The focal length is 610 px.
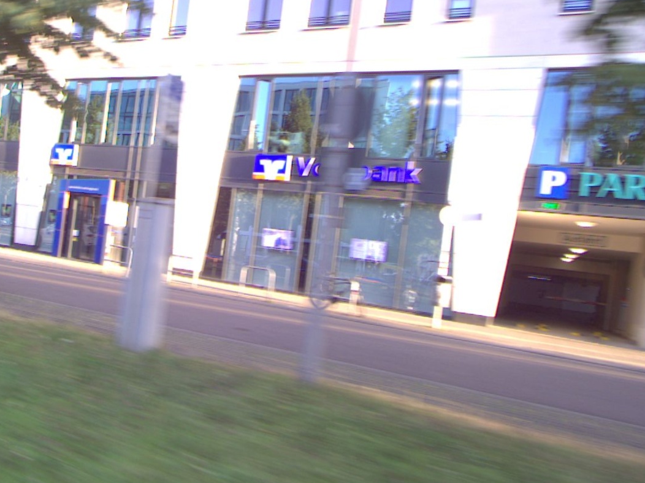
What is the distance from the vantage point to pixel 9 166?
23.7 metres

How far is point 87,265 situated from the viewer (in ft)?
67.2

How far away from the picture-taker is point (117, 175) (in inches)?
865

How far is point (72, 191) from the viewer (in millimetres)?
22157

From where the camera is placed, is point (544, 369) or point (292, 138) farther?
point (292, 138)

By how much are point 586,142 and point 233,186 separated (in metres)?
16.4

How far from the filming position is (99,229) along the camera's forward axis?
2161 cm

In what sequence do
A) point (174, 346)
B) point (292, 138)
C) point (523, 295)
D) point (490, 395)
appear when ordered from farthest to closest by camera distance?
point (523, 295) → point (292, 138) → point (490, 395) → point (174, 346)

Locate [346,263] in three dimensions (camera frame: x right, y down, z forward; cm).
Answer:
(66, 67, 1930)

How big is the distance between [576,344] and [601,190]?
3971 mm

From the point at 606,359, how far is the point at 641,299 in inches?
268

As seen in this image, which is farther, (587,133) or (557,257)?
(557,257)

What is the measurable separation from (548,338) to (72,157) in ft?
57.2

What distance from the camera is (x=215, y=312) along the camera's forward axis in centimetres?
1281

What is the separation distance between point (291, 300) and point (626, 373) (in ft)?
27.4

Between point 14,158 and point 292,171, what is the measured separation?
41.3ft

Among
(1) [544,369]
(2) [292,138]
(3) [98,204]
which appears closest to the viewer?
(1) [544,369]

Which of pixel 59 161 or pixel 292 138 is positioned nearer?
pixel 59 161

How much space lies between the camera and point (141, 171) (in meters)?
21.6

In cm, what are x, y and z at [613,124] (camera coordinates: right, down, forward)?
(212, -84, 495)

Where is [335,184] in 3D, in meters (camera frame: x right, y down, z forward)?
(0.10, -0.53, 6.04)

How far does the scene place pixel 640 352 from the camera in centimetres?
1650

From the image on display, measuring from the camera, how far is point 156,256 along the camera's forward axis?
6444mm
